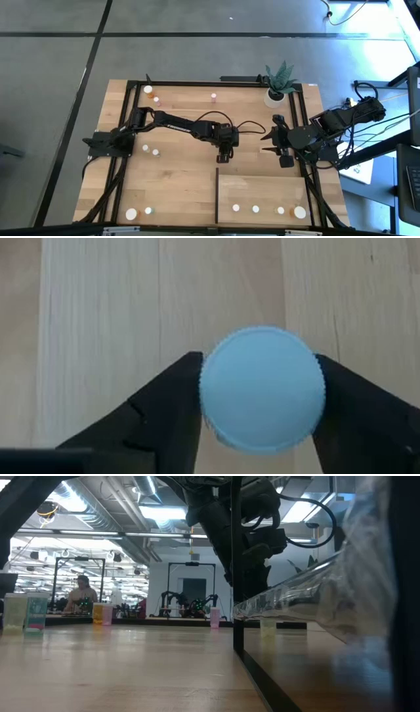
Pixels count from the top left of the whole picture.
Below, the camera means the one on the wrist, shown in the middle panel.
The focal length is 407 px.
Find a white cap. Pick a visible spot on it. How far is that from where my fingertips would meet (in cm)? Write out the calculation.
Where the fingertips would meet: at (257, 375), depth ≈ 11.0 cm
White cap: at (261, 386), depth ≈ 9.1 cm
Forward = object depth - fingertip depth = 9.1 - 11.0 = -1.9 cm
Right of the fingertips ≈ -0.1 cm
Down from the fingertips ≈ 0.0 cm
Distance = √(forward² + right² + down²) = √((-1.9)² + (-0.1)² + 0.0²) = 1.9 cm
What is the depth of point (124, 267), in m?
0.155
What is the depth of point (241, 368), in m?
0.092
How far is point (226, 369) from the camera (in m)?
0.093
